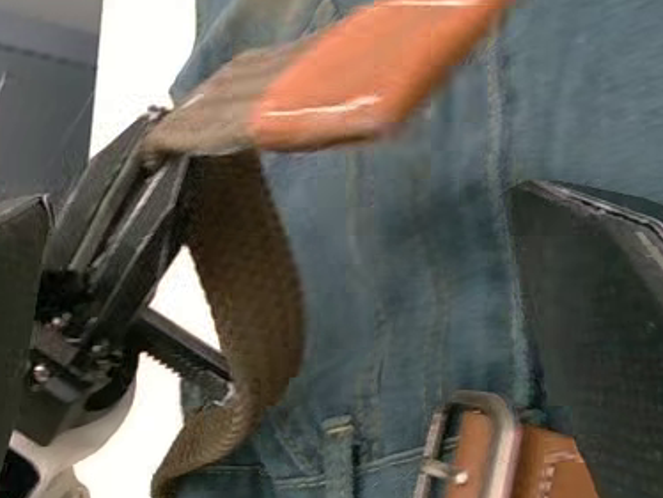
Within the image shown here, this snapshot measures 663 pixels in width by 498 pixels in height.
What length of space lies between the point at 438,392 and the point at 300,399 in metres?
0.078

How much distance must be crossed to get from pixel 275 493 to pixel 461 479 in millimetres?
148

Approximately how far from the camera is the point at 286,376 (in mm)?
200

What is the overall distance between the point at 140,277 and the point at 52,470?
0.252 feet

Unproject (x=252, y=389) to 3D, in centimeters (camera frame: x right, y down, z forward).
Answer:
(-2.2, 3.8, 19.3)

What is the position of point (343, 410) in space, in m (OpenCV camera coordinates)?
(0.004, 0.061, 0.272)

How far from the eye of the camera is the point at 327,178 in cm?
31.7

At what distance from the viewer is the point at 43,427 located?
7.64 inches

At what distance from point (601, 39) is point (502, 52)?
0.131 ft

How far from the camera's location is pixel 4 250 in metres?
0.081

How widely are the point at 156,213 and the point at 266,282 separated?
0.115 feet

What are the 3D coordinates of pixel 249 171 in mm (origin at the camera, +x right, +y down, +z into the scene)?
(-21, -19, 171)

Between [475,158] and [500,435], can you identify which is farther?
[475,158]

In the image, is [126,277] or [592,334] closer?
[592,334]

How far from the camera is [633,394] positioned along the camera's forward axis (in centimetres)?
7.6

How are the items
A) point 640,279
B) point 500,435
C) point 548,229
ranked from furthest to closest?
point 500,435 > point 548,229 > point 640,279

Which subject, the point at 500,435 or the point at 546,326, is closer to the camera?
the point at 546,326

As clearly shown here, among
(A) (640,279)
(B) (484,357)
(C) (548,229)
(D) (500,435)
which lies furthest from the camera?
(B) (484,357)

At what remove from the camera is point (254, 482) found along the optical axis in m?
0.292

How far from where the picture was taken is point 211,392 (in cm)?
24.9

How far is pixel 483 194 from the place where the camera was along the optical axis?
231 mm

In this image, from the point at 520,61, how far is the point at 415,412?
11.9cm

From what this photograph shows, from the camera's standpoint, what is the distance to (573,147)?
19.9 centimetres
